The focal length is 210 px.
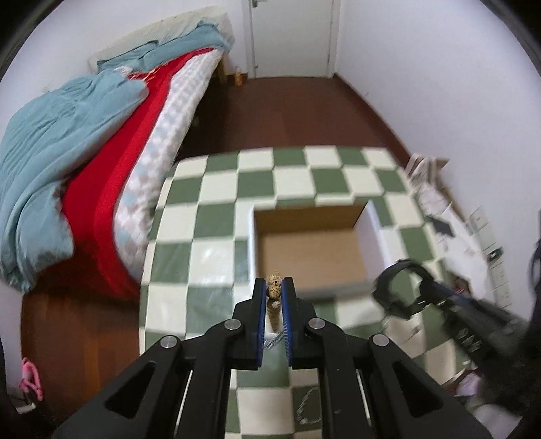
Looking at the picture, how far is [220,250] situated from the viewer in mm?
335

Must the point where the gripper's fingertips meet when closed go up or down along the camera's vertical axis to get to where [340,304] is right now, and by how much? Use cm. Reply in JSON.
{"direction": "down", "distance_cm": 7.8}

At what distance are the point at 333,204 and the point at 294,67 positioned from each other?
2.22 m

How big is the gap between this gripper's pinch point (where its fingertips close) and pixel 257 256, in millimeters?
195

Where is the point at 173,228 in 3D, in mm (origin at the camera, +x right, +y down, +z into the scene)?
(-183, -1, 357)

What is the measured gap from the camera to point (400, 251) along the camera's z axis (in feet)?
1.06

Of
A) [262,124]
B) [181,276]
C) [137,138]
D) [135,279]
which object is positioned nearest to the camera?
[181,276]

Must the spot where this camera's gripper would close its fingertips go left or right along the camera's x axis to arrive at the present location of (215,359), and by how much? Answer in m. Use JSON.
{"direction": "left", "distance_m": 0.017}

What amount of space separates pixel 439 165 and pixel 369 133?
2.312 feet

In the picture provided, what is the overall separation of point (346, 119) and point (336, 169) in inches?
47.86

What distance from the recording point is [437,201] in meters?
0.70

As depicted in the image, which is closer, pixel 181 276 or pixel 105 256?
pixel 181 276

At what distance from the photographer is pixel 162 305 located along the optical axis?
286 mm

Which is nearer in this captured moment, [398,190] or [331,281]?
[331,281]

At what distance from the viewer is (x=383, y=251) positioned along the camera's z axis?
25.3cm

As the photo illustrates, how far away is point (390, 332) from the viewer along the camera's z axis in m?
0.26

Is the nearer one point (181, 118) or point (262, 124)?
point (181, 118)

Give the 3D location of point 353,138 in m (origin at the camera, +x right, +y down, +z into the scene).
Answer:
(0.537, -0.599, 1.204)

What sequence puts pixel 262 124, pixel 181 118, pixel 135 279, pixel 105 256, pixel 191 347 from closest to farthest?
pixel 191 347, pixel 105 256, pixel 135 279, pixel 181 118, pixel 262 124

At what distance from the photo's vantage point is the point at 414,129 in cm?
90.8

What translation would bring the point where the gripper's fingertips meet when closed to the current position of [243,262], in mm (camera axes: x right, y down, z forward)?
(-45, 18, 193)

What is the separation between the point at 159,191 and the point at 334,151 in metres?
0.43

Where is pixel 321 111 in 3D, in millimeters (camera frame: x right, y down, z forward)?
(374, -899, 1377)

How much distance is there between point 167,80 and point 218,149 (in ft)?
1.74

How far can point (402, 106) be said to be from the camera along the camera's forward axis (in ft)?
3.12

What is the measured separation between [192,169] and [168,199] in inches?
3.63

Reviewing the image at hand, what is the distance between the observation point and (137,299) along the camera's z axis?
0.48 m
